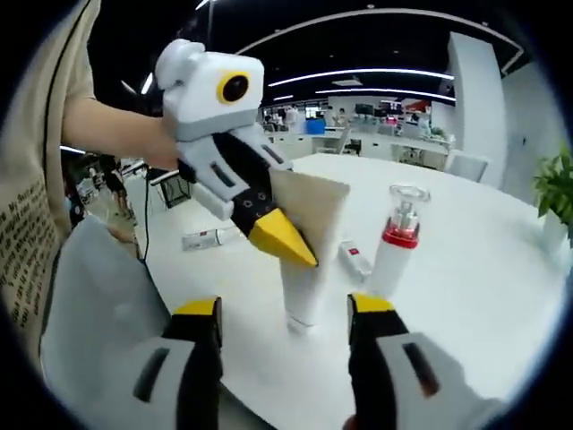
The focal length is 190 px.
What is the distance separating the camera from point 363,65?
327.8 cm

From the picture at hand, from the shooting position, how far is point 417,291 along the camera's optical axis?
0.215 metres

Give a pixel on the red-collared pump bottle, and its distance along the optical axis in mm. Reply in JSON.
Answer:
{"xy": [395, 246], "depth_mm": 147}

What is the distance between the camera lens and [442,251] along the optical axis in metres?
0.274

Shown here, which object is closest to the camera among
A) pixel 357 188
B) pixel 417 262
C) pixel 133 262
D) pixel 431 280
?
pixel 431 280

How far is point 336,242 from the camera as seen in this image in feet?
0.389

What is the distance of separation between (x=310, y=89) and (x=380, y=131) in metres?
2.985

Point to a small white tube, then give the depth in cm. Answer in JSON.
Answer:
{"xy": [352, 259], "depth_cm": 26.7}

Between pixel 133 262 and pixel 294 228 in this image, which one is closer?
pixel 294 228

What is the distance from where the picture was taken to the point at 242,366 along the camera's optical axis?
15.6 cm

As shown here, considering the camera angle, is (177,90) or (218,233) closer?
(177,90)

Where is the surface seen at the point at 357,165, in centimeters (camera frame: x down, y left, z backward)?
(-24.8, -37.0, -88.8)

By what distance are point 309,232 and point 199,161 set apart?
92 millimetres

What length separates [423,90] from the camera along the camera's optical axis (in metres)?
3.469

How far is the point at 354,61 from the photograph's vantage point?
10.364 feet

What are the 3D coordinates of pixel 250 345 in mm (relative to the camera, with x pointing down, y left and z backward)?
(158, 42, -184)

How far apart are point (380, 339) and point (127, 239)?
107.3 cm

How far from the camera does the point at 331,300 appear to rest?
237 millimetres

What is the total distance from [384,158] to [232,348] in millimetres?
2449

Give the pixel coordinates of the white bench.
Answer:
(466,270)
